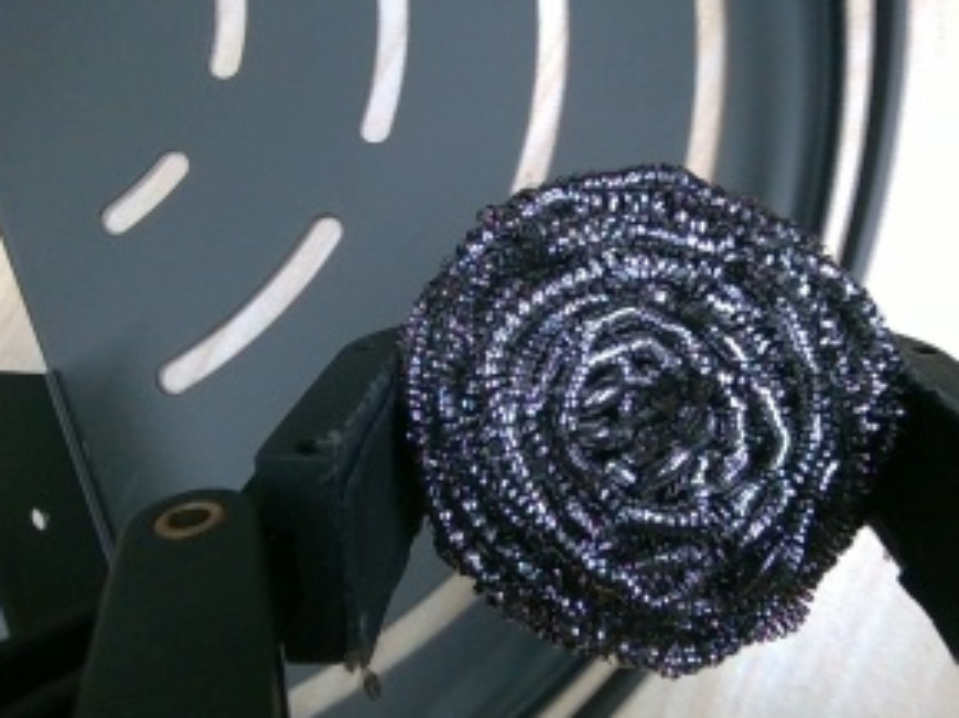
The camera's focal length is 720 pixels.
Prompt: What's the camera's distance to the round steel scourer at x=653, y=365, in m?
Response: I'd estimate 0.077 metres.

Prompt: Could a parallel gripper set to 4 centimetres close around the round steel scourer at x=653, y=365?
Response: no

